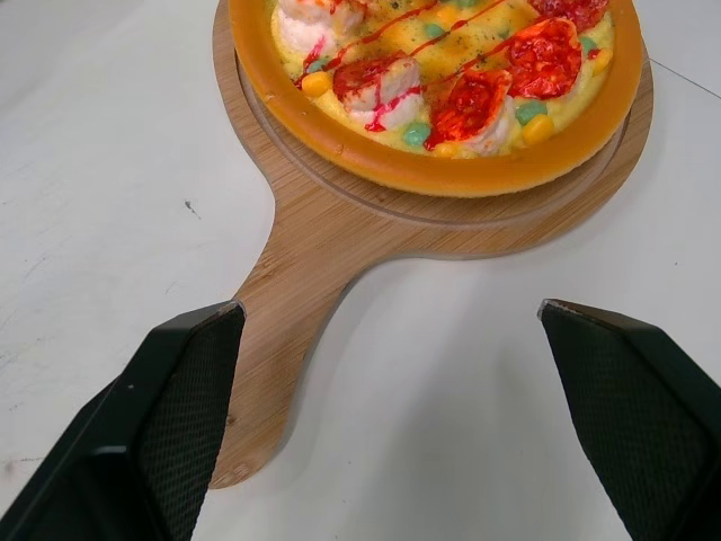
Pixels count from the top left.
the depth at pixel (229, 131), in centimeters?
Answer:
18.0 centimeters
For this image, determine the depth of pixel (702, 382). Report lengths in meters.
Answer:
0.064 meters
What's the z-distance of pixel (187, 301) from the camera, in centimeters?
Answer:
15.7 centimeters
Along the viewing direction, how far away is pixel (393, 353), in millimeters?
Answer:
156 millimeters
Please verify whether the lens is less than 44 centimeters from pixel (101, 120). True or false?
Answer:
true
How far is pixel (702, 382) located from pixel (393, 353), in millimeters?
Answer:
100 millimeters
